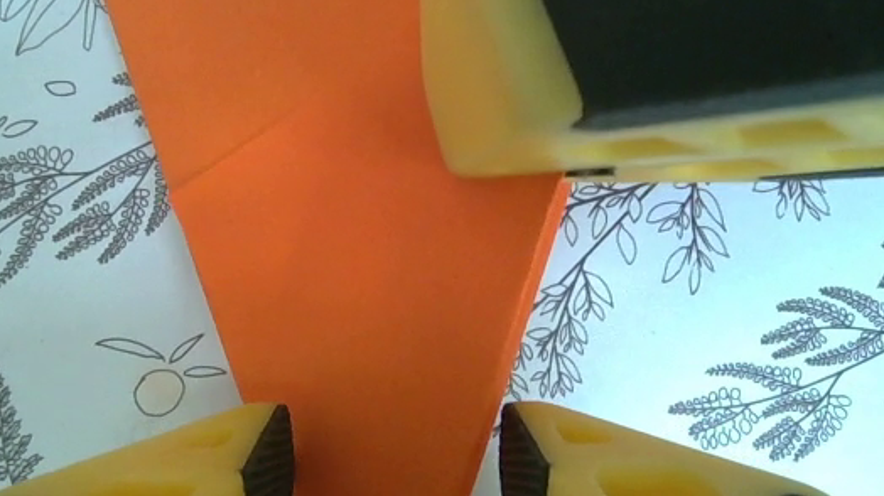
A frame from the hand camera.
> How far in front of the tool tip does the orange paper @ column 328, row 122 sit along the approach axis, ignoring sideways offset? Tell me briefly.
Something like 4 centimeters.
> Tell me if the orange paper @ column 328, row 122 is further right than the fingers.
Nope.
